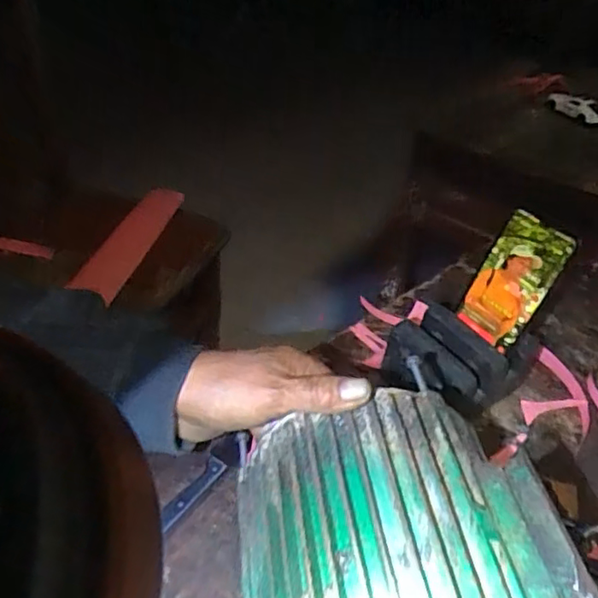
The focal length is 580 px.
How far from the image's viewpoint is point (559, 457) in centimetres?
58.8

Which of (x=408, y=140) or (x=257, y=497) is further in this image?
(x=408, y=140)

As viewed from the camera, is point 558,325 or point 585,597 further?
point 558,325

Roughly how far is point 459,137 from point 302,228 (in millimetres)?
418

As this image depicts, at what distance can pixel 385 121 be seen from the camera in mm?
916

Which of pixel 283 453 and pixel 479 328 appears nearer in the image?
pixel 283 453

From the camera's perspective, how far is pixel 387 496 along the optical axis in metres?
0.345

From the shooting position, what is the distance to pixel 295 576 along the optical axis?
330mm

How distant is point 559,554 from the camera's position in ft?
1.052

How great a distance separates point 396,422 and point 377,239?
758 mm

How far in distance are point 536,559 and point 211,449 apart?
0.325 meters

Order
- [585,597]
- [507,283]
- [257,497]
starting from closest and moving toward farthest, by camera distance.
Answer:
[585,597] → [257,497] → [507,283]

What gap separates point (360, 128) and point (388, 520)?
0.747 m

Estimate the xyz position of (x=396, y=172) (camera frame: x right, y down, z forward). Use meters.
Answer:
(0.165, -0.214, 0.976)

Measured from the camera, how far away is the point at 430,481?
35.3cm

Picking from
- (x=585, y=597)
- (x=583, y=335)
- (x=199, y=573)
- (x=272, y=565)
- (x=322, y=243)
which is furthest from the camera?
(x=322, y=243)

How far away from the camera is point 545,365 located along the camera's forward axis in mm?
665

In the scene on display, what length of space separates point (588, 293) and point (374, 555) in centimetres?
59.8

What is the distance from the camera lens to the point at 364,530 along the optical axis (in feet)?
1.091

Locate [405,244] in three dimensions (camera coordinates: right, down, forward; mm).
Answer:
(198, -101, 1079)

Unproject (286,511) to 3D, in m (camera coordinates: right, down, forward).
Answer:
(-0.008, 0.133, 0.363)

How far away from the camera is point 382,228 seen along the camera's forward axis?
1082mm

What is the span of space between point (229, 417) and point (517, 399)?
1.291 feet
